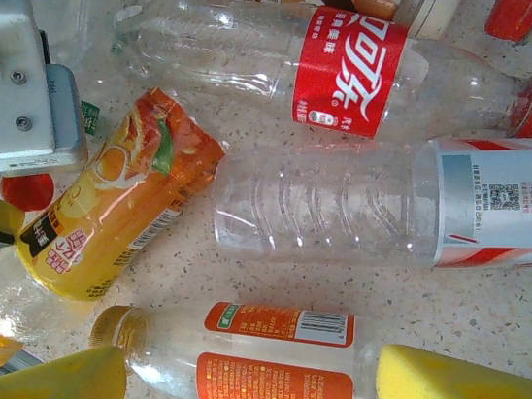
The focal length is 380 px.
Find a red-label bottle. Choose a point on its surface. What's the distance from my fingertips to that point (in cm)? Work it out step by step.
Where the fingertips would meet: at (249, 364), depth ≈ 9.3 cm
Red-label bottle: at (349, 69), depth ≈ 17.9 cm
Forward = object depth - fingertip depth = 17.9 - 9.3 = 8.6 cm
Right of the fingertips ≈ 4.9 cm
Down from the fingertips ≈ -10.7 cm
Straight-line distance = √(forward² + right² + down²) = √(8.6² + 4.9² + (-10.7)²) = 14.6 cm
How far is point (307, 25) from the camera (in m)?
0.18
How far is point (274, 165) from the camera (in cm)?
18.7
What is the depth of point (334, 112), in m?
0.20
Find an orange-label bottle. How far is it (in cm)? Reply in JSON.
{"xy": [273, 370], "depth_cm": 17.8}
